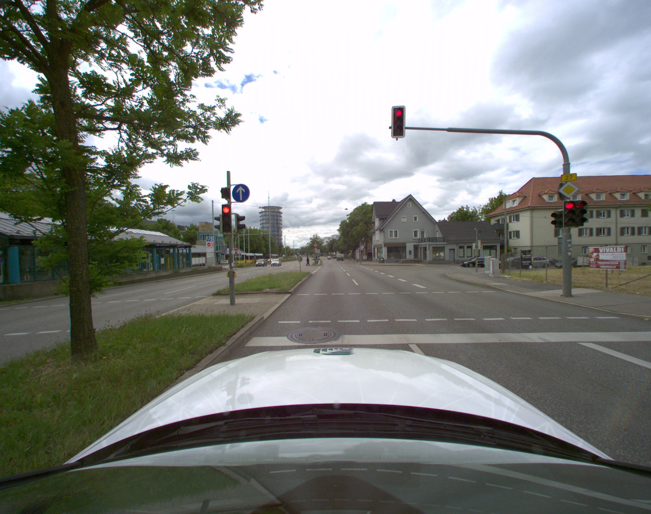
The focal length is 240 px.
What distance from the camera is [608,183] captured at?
139 ft

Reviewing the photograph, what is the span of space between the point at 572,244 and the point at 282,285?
50497 millimetres

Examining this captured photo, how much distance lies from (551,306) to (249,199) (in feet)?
31.6

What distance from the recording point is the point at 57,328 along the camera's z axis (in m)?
5.88

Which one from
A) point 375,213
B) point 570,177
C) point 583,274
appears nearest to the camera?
point 570,177

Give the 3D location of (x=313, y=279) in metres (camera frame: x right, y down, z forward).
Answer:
(-1.12, 1.55, 16.06)

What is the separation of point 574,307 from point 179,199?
10184mm

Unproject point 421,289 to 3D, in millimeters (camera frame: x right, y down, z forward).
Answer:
(4177, 1515, 11101)

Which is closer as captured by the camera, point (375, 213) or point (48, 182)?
point (48, 182)

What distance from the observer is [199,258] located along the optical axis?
31887mm

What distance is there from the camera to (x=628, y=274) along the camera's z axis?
12.0 m

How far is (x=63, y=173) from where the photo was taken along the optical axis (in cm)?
308

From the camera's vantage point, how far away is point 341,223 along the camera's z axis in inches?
2445

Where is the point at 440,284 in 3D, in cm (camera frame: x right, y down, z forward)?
(574, 149, 1260)

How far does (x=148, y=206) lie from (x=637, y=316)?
1081cm

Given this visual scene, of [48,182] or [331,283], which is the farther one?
[331,283]

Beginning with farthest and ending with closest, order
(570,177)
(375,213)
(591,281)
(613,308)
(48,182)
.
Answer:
(375,213) > (591,281) > (570,177) > (613,308) > (48,182)

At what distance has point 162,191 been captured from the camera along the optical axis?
143 inches

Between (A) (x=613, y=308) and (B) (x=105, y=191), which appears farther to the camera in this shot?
(A) (x=613, y=308)

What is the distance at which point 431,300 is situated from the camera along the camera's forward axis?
8356mm

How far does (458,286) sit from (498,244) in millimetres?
35084

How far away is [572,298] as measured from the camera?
25.9 ft

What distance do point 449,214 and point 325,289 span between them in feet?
161
